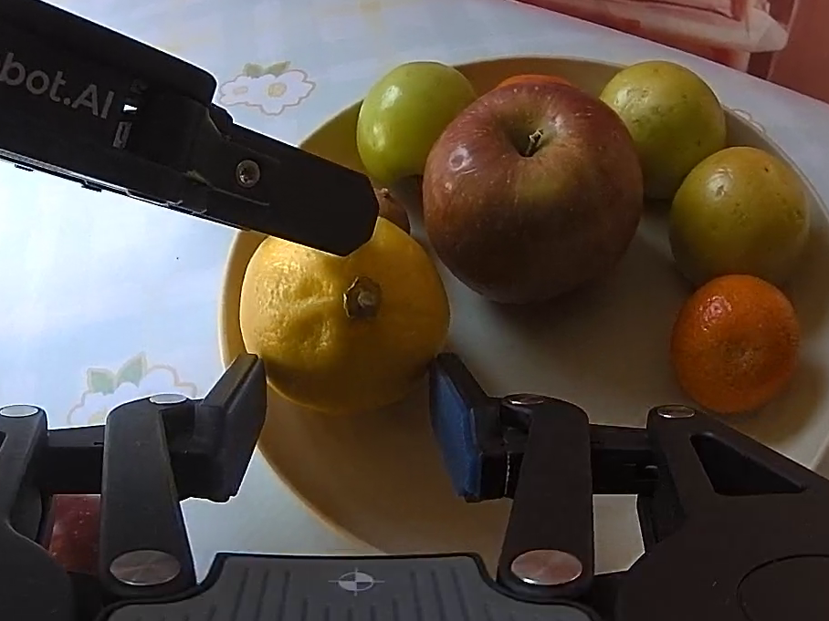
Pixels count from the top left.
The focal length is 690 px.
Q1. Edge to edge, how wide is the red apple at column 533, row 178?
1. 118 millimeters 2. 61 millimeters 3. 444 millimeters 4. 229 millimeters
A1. 2

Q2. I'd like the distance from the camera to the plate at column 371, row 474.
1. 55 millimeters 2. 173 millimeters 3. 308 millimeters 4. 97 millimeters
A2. 2

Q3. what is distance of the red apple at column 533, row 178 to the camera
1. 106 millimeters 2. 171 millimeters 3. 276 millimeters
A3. 2

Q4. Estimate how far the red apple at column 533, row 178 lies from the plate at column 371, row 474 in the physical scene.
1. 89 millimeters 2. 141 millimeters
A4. 1

